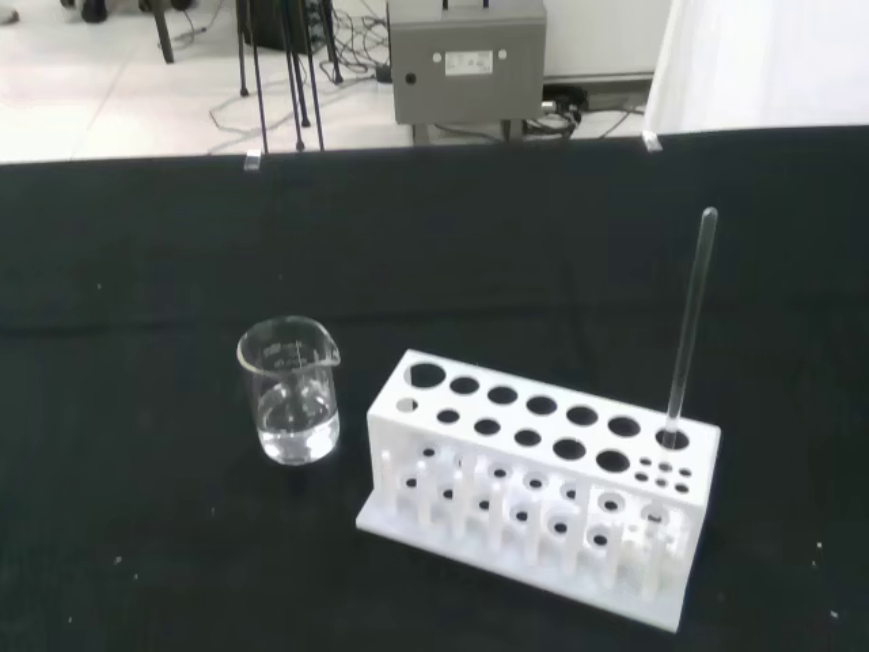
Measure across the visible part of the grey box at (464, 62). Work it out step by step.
True size ≈ 43.9 cm
Edges: (391, 62), (543, 62)
Size in the image = 543 - 391 = 152 px
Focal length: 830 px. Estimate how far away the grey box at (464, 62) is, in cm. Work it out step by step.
Distance = focal length · true size / size in the image = 830 · 43.9 / 152 = 239.7 cm
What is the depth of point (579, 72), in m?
2.774
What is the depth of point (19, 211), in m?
0.951
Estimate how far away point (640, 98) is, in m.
2.836
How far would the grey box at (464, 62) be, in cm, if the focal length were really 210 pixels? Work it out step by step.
Distance = focal length · true size / size in the image = 210 · 43.9 / 152 = 60.7 cm
